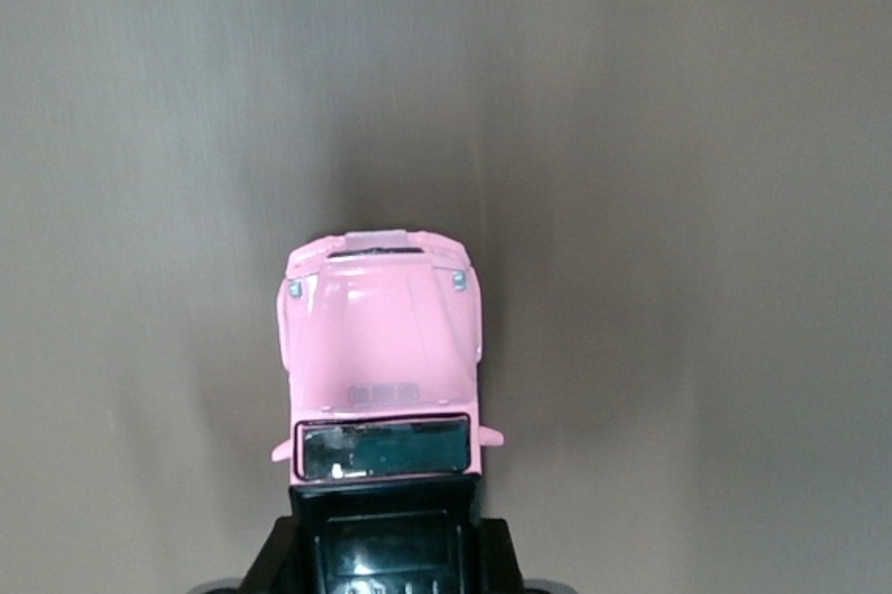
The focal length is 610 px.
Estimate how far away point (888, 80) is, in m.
0.16
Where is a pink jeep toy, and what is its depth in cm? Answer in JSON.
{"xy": [381, 325], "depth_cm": 13.6}
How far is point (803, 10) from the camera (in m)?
0.16
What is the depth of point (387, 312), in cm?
13.6
